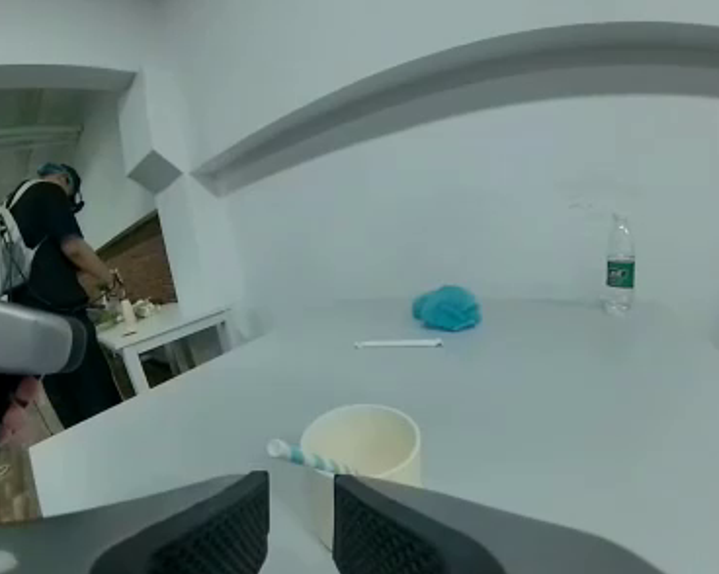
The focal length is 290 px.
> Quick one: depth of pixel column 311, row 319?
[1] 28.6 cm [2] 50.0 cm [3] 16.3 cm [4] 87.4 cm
[4] 87.4 cm
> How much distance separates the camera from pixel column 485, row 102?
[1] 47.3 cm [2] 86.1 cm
[2] 86.1 cm
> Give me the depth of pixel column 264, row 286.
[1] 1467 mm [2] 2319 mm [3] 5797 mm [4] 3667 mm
[1] 1467 mm
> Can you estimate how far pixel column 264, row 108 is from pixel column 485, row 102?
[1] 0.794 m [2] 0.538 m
[1] 0.794 m
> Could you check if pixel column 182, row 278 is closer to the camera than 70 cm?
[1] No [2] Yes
[1] No
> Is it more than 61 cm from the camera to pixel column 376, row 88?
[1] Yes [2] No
[1] Yes
